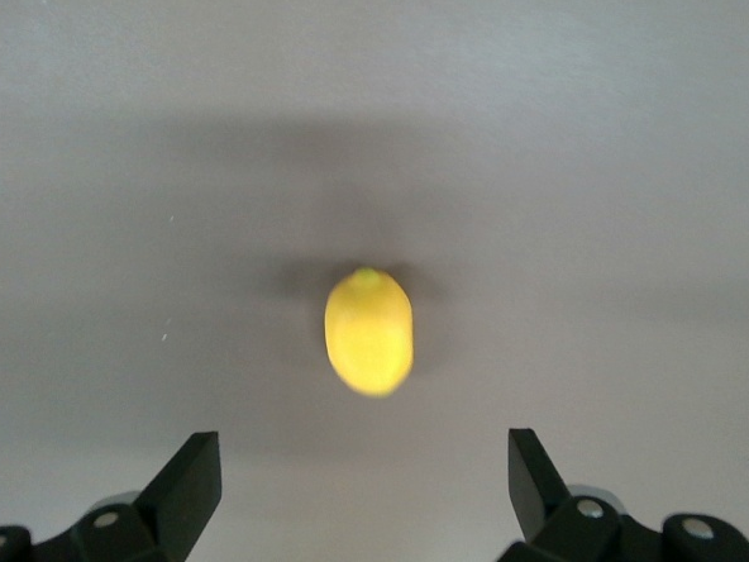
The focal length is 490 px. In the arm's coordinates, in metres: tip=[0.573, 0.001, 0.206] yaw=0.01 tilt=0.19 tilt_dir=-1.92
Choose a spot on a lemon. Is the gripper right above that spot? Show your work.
Lemon: at (370, 314)
Spot straight below the gripper: (397, 260)
Gap right in the image ≈ -0.016 m
Gap up in the image ≈ -0.022 m
Image right, in the arm's axes = (cos(yaw), sin(yaw)) = (cos(0.01), sin(0.01)) = (1.000, 0.010)
Image up, in the arm's axes = (-sin(yaw), cos(yaw)) = (-0.010, 1.000)
Move = gap right · image right + gap up · image up = -0.016 · (1.000, 0.010) + (-0.022) · (-0.010, 1.000) = (-0.016, -0.022) m
Target = tip + move = (0.573, 0.001) + (-0.016, -0.022) = (0.557, -0.021) m
Length of the move = √((-0.016)² + (-0.022)²) = 0.027 m
Lined up (within 0.02 m)? 0.027 ≥ 0.02, so no
